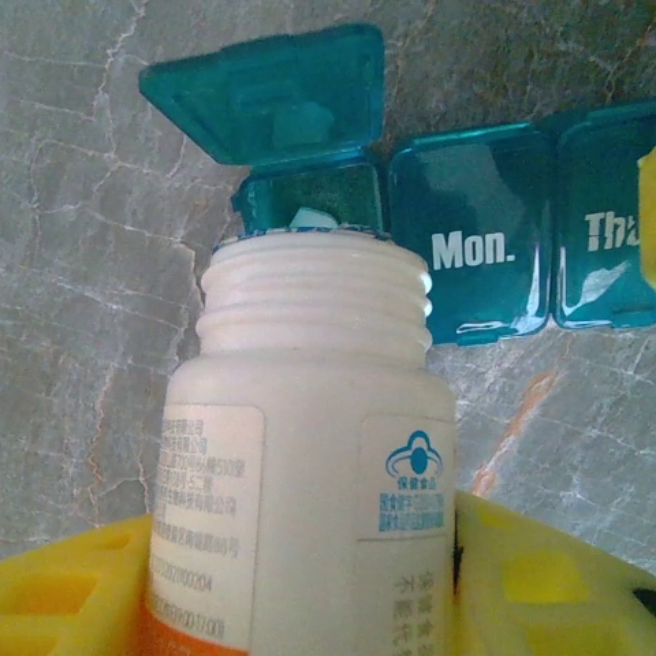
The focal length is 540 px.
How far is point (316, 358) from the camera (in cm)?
6.5
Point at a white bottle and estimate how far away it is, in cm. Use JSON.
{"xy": [305, 484], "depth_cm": 6.0}
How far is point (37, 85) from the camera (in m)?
0.116
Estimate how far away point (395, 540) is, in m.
0.062
